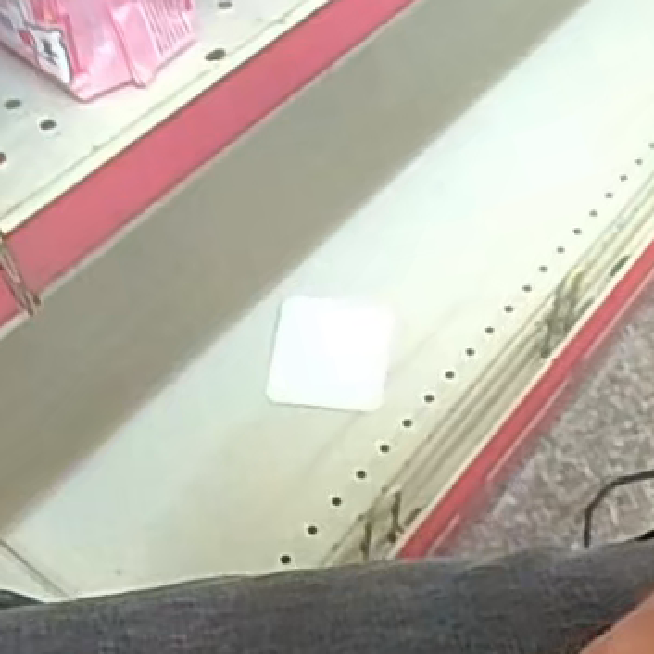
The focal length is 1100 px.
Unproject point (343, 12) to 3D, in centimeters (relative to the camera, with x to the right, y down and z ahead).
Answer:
(0.7, -13.8, 47.5)

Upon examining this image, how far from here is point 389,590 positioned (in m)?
0.366

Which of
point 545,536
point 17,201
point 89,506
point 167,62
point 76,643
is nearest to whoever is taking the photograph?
point 76,643

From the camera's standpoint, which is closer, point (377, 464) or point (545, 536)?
point (377, 464)

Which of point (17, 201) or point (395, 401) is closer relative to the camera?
point (17, 201)

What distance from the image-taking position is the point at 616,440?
0.920m

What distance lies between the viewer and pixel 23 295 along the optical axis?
38.1 cm

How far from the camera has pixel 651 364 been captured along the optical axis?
96.1cm

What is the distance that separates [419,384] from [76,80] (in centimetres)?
38.2

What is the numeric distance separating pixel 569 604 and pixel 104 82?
0.251 meters

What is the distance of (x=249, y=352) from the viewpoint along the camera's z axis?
2.457ft

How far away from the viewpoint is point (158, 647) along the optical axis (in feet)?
1.064

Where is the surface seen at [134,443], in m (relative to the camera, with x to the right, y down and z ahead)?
(-0.120, 0.072, 0.688)

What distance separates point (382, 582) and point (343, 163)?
524 mm

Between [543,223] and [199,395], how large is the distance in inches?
11.48

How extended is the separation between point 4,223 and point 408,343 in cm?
42.2

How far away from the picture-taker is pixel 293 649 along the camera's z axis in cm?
33.7

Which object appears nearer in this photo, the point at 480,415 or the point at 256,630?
the point at 256,630

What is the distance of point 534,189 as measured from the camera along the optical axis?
32.70 inches

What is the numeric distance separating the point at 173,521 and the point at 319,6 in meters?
0.335

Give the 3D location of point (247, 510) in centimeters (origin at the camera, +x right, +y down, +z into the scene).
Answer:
(-4.8, 11.1, 67.2)

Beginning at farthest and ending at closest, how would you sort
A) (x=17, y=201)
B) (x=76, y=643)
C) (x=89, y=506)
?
(x=89, y=506) > (x=17, y=201) > (x=76, y=643)

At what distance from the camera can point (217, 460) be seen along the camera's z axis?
69.0 centimetres
